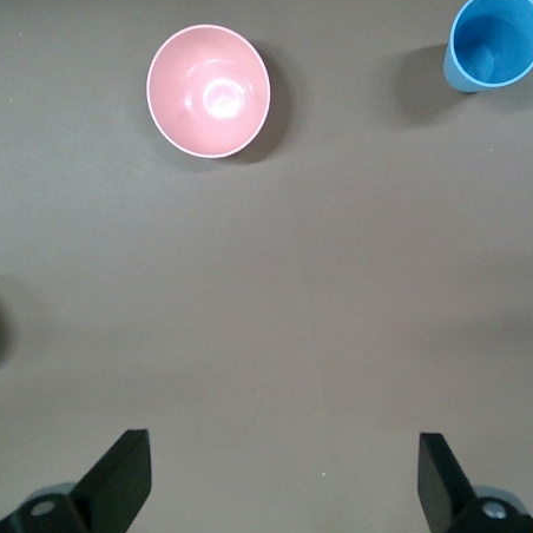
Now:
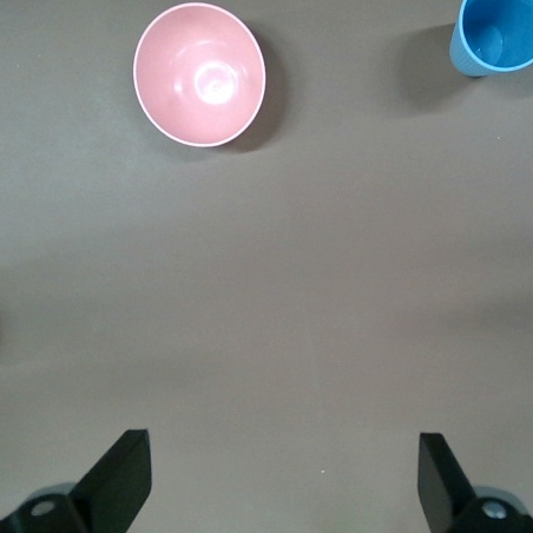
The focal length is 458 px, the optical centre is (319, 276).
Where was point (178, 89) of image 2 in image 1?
[188, 104]
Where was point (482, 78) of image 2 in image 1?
[475, 94]
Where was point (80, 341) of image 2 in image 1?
[90, 344]
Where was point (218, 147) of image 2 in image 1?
[225, 159]
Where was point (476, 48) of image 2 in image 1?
[468, 66]
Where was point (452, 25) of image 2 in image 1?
[444, 45]
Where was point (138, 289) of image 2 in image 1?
[147, 294]
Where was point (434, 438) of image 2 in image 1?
on the gripper
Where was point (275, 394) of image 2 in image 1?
[277, 397]
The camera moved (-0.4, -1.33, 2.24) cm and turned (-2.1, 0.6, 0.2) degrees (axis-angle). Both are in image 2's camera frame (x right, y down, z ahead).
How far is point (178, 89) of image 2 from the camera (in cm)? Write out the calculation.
In image 1: (188, 104)
Lens distortion: small
Corrected for the turn = (188, 104) rotated by (2.1, -0.6, -0.2) degrees = (180, 84)
Disparity in y = 84 - 89 = -5 px, too small to triangulate
Estimated depth ≈ 49.3 cm
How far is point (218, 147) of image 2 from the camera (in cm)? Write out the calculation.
In image 1: (225, 159)
Lens distortion: small
Corrected for the turn = (225, 159) rotated by (2.1, -0.6, -0.2) degrees = (219, 141)
Disparity in y = 141 - 147 = -6 px, too small to triangulate
Estimated depth ≈ 52.3 cm
